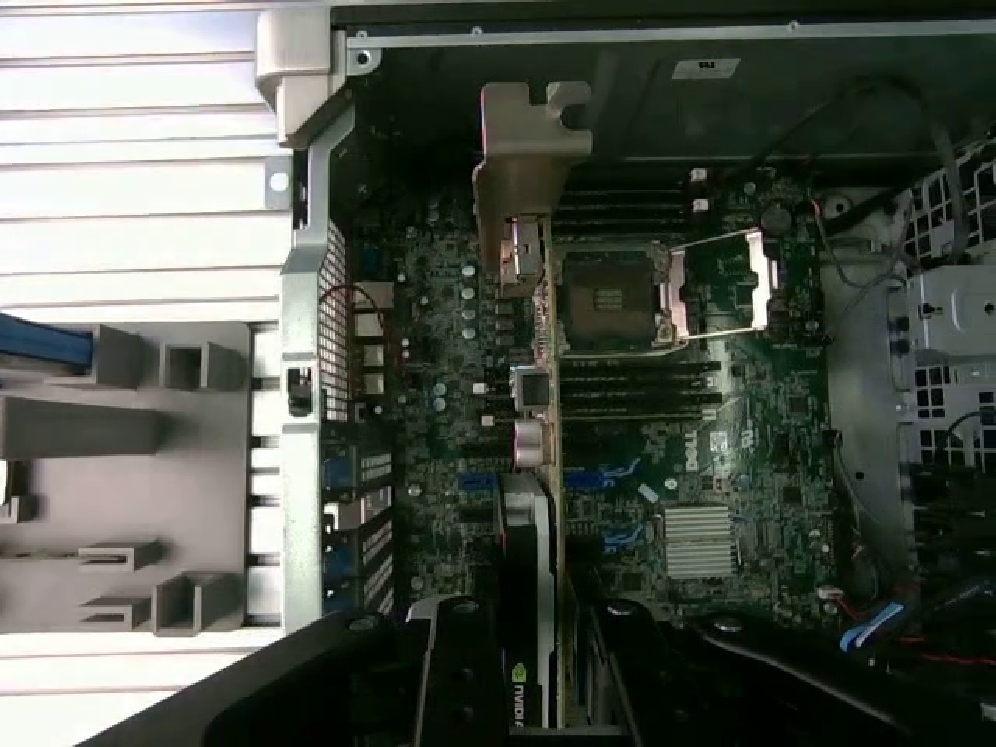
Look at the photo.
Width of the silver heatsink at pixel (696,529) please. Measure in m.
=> 0.041m
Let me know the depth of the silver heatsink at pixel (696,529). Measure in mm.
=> 387mm
